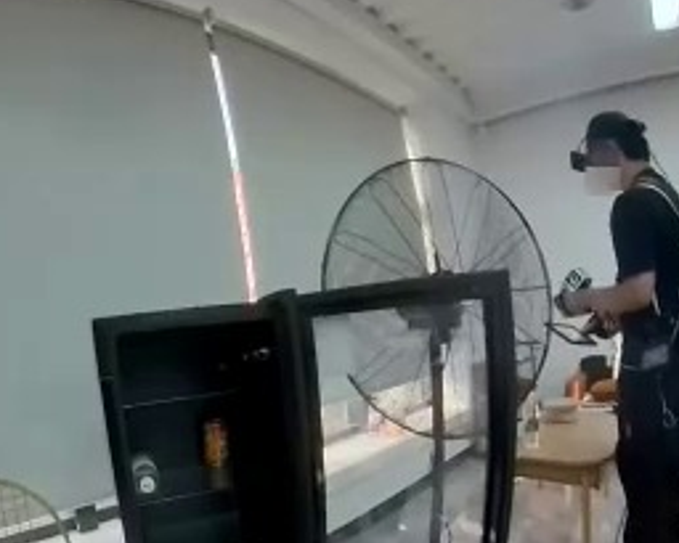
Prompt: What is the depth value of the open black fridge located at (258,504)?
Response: 33.1 inches

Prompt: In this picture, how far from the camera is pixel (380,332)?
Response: 29.9 inches

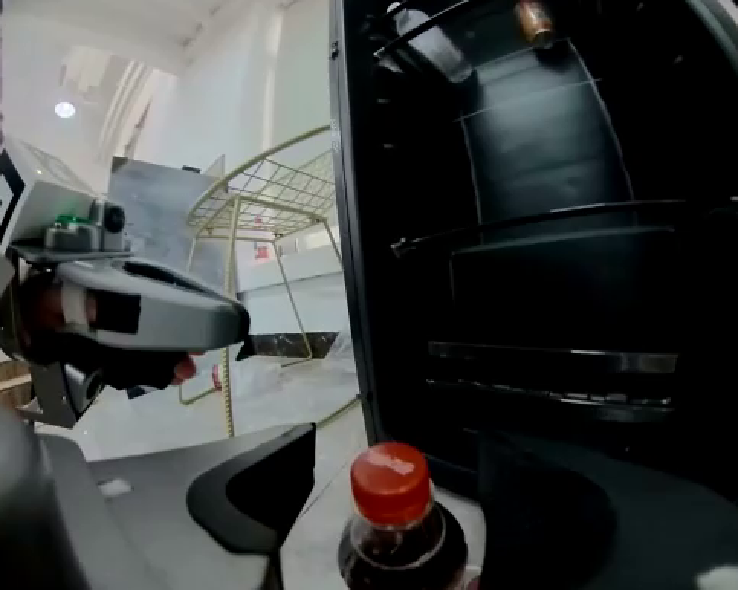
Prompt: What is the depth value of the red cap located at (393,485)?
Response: 2.4 inches

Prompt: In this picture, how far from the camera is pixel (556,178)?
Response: 12.2 inches

